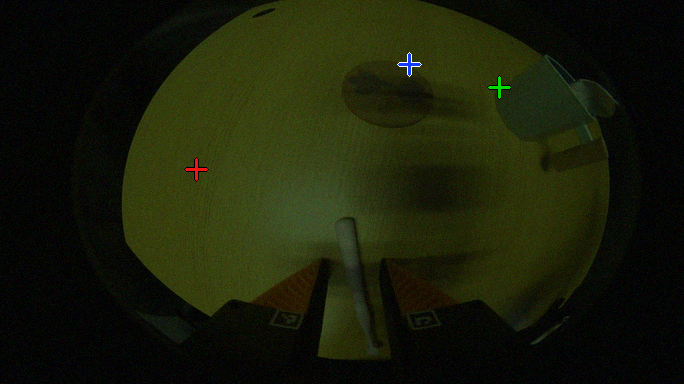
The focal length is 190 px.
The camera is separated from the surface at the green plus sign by 14.0 centimeters.
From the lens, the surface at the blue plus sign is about 15.2 centimeters away.
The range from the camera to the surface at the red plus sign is 16.7 centimeters.
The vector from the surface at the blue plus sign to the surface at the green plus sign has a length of 12.5 centimeters.
